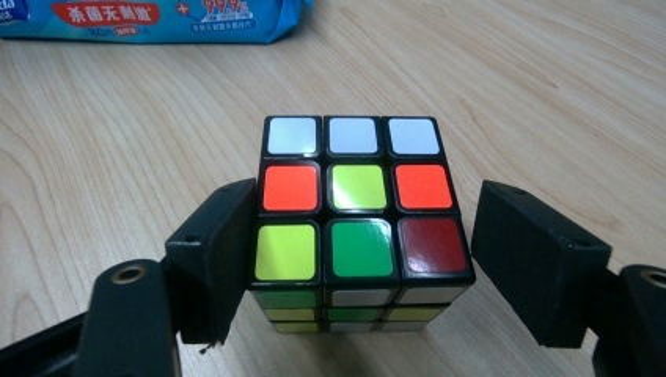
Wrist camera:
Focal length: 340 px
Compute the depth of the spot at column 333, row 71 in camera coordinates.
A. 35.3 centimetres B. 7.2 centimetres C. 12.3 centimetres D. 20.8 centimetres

D

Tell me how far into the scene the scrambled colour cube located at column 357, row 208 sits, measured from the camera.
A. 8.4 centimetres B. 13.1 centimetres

A

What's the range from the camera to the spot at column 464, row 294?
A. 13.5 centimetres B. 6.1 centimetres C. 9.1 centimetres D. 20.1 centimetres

A

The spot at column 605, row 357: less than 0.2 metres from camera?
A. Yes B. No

A

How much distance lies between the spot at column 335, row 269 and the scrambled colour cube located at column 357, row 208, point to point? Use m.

0.016 metres

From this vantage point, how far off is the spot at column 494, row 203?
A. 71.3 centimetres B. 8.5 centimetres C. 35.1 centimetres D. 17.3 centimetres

B

